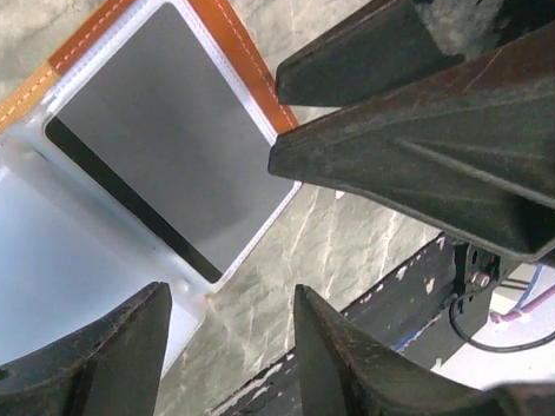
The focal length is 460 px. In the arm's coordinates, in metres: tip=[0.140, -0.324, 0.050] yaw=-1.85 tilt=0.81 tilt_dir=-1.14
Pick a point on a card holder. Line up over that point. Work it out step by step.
Card holder: at (130, 180)
Where the gripper would land: (200, 266)
Gap right in the picture ≈ -0.024 m
Gap up in the picture ≈ 0.037 m
Picture right, in the arm's axes = (cos(yaw), sin(yaw)) = (cos(-1.85), sin(-1.85)) = (-0.276, -0.961)
Picture up, in the arm's axes = (-sin(yaw), cos(yaw)) = (0.961, -0.276)
Move = gap right × picture right + gap up × picture up = -0.024 × (-0.276, -0.961) + 0.037 × (0.961, -0.276) = (0.042, 0.013) m
New position = tip + move = (0.140, -0.324) + (0.042, 0.013) = (0.182, -0.311) m
Length of the move = √(0.042² + 0.013²) = 0.044 m
Lined up before moving (within 0.02 m)? 0.044 ≥ 0.02, so no
